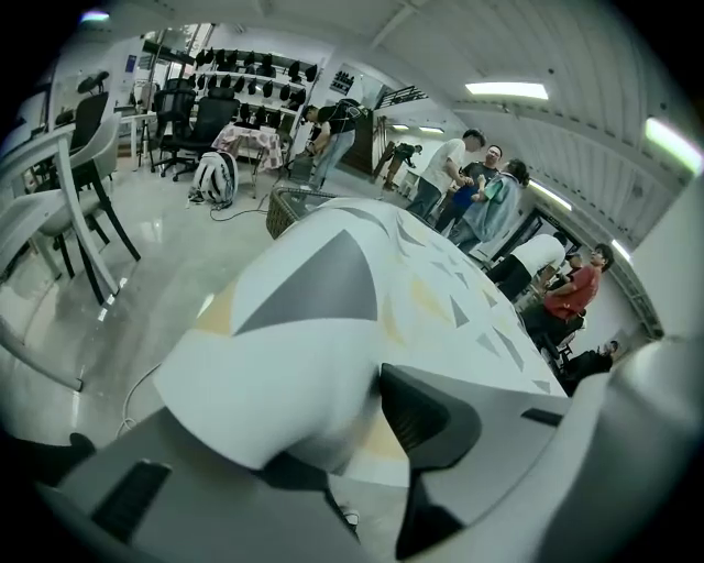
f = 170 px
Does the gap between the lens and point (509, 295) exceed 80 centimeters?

yes

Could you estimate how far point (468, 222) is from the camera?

around 126 centimeters

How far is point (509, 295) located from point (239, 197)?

around 315 centimeters

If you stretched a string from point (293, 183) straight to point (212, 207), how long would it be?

around 148 centimeters

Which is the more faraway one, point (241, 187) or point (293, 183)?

point (293, 183)

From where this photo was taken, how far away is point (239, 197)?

around 140 centimeters

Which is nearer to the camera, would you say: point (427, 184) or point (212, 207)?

point (212, 207)

